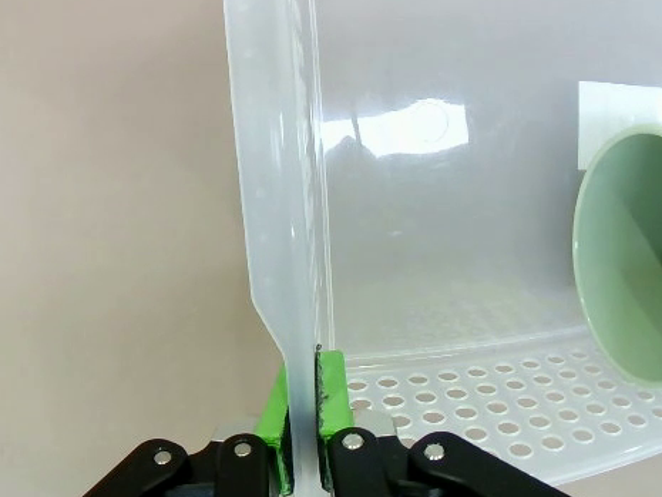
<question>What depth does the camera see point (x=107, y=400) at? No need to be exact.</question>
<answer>Approximately 24 centimetres.</answer>
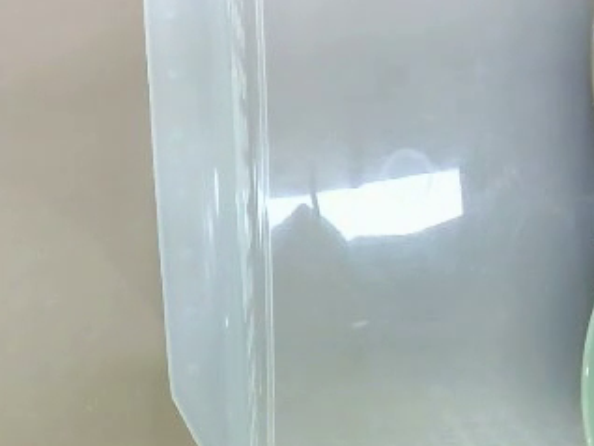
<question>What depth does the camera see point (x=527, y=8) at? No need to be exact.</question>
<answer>Approximately 21 centimetres.</answer>
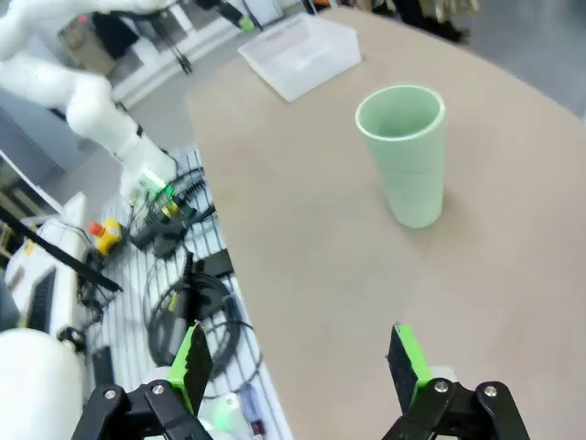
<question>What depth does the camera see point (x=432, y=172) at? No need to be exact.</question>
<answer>Approximately 31 centimetres.</answer>
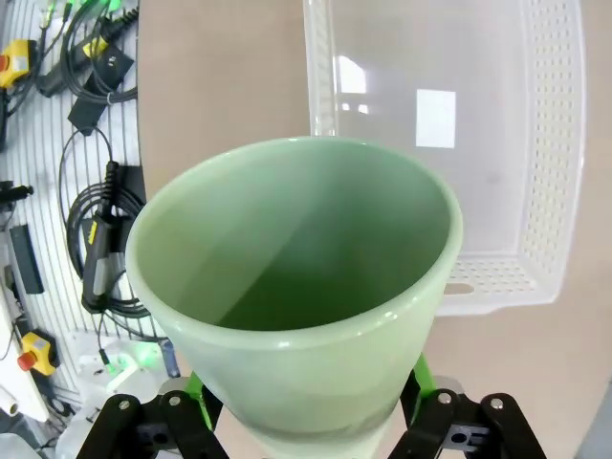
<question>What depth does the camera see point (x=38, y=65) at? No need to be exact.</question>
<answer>Approximately 42 centimetres.</answer>
